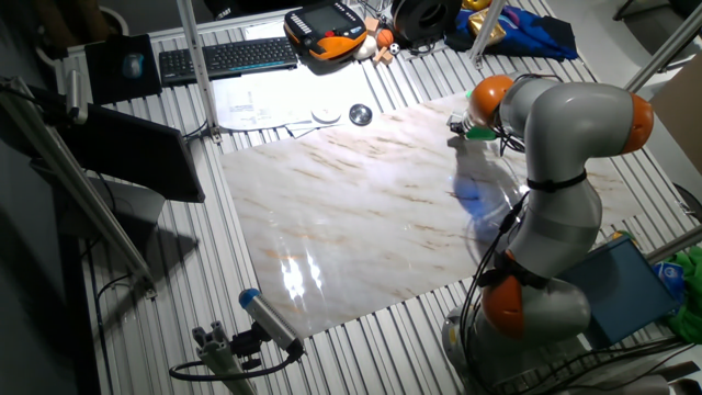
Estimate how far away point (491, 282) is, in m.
0.99
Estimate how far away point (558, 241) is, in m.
0.92
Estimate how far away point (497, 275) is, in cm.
98.7
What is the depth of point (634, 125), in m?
0.85
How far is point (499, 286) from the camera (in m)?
0.97
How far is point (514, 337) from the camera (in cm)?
98.1
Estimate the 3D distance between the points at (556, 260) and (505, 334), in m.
0.18
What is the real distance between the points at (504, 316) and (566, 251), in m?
0.17
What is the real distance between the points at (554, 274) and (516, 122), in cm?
32.7
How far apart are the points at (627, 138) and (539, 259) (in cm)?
26.2
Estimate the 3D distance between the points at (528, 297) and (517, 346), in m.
0.12
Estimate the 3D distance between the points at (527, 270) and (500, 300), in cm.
7.9
